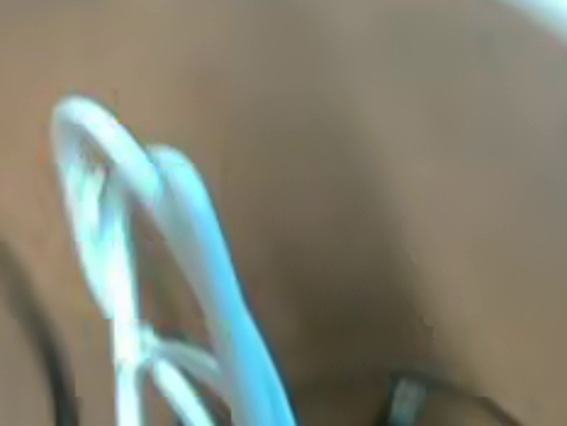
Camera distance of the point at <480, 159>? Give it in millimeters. 463mm
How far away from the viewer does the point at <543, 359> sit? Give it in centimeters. 41.7cm
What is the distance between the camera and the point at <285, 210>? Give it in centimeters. 39.9cm
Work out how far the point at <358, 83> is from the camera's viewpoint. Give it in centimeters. 45.4cm
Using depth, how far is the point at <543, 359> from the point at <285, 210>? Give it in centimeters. 16.1cm
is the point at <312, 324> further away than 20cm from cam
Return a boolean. True
